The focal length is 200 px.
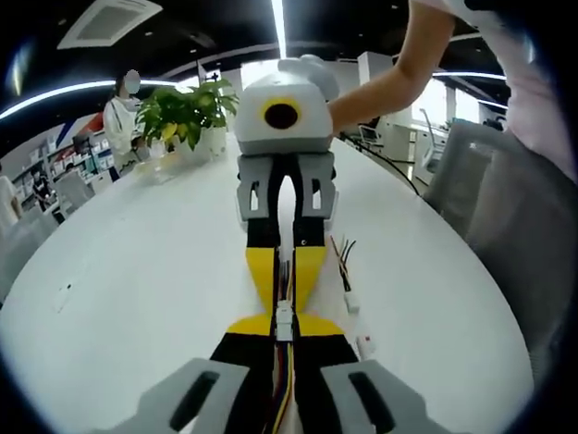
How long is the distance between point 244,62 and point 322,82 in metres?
5.768

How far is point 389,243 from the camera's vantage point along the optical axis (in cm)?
20.2

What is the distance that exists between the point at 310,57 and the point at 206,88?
53.3 centimetres

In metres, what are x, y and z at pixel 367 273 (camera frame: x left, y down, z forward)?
(-0.075, 0.053, 0.169)

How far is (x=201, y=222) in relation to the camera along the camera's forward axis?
273mm

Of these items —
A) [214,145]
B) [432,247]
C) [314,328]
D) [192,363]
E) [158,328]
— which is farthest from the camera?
[214,145]

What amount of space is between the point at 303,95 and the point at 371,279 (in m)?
0.162

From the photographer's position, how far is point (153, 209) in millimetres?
338

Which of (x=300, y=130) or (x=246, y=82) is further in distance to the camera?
(x=246, y=82)

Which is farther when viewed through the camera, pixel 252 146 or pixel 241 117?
pixel 252 146

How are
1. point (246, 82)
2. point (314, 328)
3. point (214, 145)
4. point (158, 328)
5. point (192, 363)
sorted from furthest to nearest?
point (246, 82)
point (214, 145)
point (158, 328)
point (314, 328)
point (192, 363)

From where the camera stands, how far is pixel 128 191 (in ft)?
1.691

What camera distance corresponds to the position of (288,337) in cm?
9.6

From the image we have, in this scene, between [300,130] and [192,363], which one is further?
[300,130]

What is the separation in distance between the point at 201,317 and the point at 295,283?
0.089 meters

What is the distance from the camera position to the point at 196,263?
19.7 centimetres

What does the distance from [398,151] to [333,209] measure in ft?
12.381

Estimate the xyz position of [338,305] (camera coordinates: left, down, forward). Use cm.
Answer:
(-4.1, 7.2, 14.3)

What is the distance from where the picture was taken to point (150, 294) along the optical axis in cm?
15.4

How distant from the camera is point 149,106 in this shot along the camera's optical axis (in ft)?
1.408

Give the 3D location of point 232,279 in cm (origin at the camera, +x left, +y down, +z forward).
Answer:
(5.5, 6.0, 17.5)

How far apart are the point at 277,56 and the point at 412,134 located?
3.924m

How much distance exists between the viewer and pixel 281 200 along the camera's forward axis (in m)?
0.314
